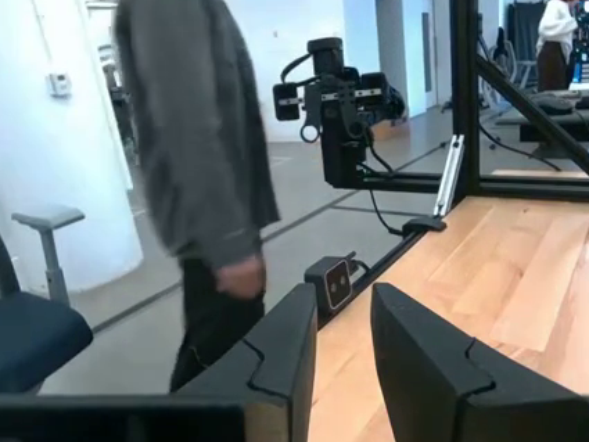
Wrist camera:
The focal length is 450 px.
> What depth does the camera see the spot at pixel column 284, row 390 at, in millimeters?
61 millimeters
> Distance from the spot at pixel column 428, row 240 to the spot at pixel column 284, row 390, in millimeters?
590 millimeters
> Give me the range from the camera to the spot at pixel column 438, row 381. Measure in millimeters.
69 millimeters
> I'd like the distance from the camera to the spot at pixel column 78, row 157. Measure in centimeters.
262.0 centimeters
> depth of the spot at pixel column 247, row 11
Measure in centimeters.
559.7 centimeters
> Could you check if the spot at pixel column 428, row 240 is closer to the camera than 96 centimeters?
Yes
